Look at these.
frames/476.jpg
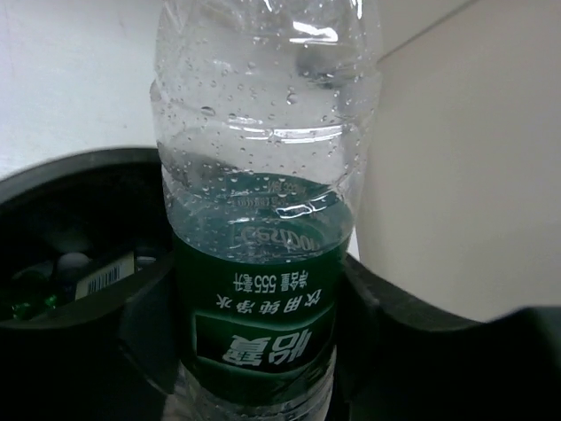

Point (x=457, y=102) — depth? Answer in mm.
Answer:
637 mm
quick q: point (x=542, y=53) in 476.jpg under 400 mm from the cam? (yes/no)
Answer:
No
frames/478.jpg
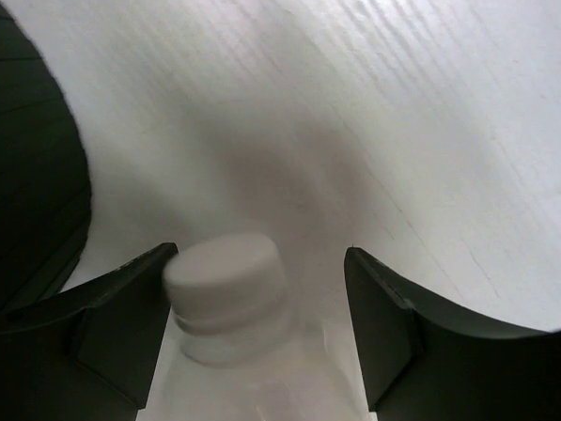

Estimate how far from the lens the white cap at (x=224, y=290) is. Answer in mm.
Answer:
136 mm
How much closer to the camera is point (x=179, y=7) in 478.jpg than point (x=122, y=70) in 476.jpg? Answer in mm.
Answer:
323 mm
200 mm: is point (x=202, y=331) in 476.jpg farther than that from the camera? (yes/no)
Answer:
No
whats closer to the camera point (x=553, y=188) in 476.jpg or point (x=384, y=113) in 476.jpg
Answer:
Point (x=553, y=188) in 476.jpg
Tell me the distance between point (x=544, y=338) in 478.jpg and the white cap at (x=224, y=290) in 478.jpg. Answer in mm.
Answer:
108 mm
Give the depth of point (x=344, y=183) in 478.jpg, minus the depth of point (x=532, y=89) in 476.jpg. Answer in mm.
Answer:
-404 mm
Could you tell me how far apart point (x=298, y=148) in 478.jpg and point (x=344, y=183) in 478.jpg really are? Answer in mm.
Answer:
23 mm
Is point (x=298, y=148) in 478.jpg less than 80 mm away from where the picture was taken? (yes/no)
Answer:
No
